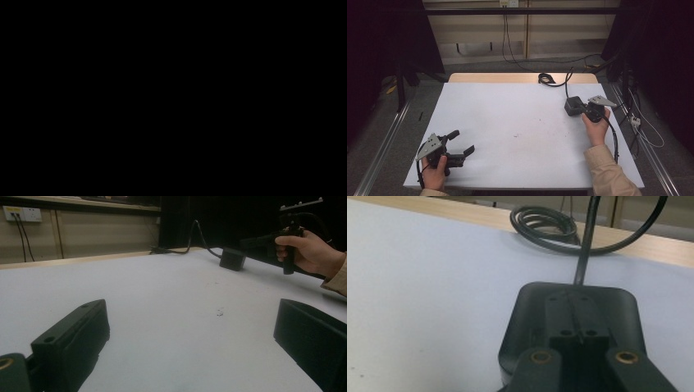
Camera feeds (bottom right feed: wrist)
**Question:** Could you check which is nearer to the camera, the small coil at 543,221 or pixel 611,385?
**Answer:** Pixel 611,385, by the look of it.

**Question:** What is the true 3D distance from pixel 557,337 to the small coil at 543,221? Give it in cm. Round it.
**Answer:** ~29 cm

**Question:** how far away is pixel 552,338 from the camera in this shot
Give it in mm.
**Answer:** Maybe 81 mm.

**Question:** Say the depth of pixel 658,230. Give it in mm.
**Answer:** About 1289 mm.

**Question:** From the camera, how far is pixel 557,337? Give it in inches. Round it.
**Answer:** 3 in, roughly.

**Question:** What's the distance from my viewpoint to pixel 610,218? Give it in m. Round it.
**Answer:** I'd say 1.33 m.

